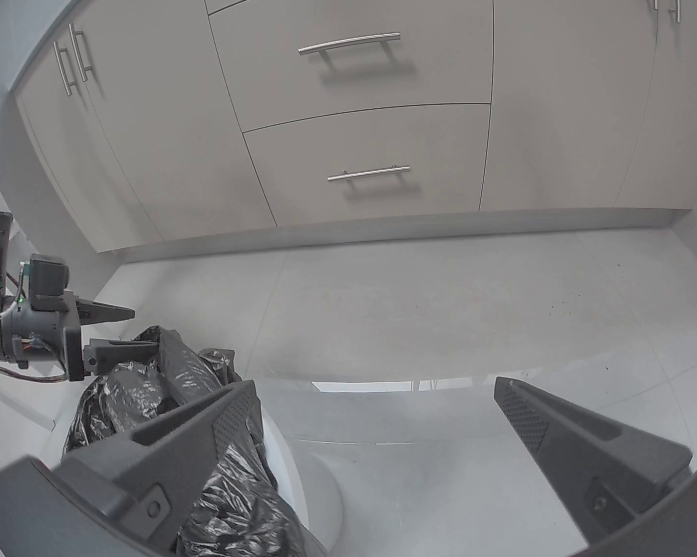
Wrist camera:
Of the point at 273,222 and the point at 545,377, which is a longer way from the camera? Use a full sentence.
Answer: Of the point at 273,222 and the point at 545,377, the one sitting further away is the point at 273,222.
Of the point at 193,262 and the point at 537,234, which is a longer way from the camera? Use a full sentence.
Answer: Of the point at 193,262 and the point at 537,234, the one sitting further away is the point at 193,262.
Of the point at 449,180 and the point at 428,414, which is a longer way from the camera? Use a full sentence.
Answer: Of the point at 449,180 and the point at 428,414, the one sitting further away is the point at 449,180.
Estimate the camera's range to the point at 416,133. (in cm) No need to be exact. Use a full sentence.
Answer: The distance from the camera to the point at 416,133 is 38 cm.
how far away is the point at 193,262 from the point at 537,234
(in cm) No need to be exact. Use a full sentence.
Answer: The estimated distance from the point at 193,262 to the point at 537,234 is 101 cm.
Measure the straight-line distance from the point at 428,414 to the point at 416,133. (in cm) No need to be exact. Use a full sentence.
Answer: Going straight from the point at 428,414 to the point at 416,133 covers 46 cm.
